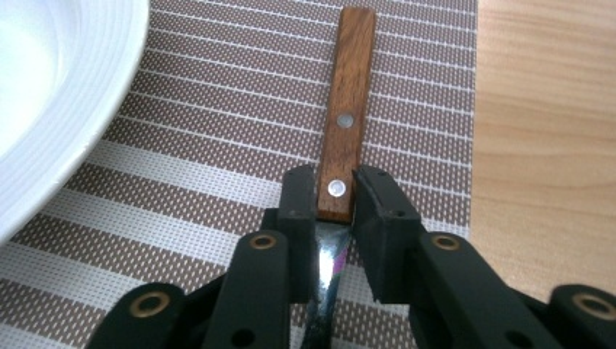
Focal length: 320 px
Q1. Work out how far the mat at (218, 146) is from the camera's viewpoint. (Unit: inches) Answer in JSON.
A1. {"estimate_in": 4.7}

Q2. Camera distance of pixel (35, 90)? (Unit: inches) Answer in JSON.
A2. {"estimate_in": 4.9}

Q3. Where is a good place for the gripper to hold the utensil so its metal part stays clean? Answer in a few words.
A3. By the wooden handle

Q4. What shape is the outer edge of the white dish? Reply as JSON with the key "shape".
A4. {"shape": "round"}

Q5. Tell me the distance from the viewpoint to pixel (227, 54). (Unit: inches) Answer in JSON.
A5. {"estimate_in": 5.5}

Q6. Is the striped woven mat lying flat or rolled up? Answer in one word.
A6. Flat

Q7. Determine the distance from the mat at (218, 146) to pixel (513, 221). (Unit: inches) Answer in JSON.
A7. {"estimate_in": 4.3}

